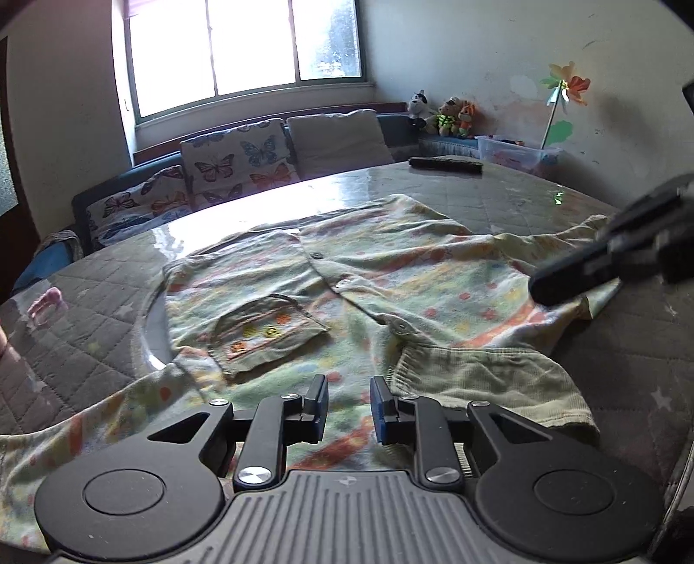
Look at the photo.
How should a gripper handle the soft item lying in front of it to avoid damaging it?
Pinch the fabric gently, without yanking
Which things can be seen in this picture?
Shirt, cushions, plush toys, pinwheel, plastic bin, window, gripper
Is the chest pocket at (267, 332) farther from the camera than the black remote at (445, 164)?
no
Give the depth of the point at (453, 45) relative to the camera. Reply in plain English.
The range from the camera to the point at (453, 45) is 156.7 cm.
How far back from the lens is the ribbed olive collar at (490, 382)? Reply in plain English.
Seen from the camera, the ribbed olive collar at (490, 382) lies at a depth of 16.9 cm.
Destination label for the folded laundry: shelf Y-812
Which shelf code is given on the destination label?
Y-812
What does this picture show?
A black robotic gripper faces a colorful patterned shirt spread on a quilted-look surface, with cushions, plush toys and a bright window behind it.
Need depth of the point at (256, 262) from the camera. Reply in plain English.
The z-distance from the camera to the point at (256, 262) is 33.9 cm.
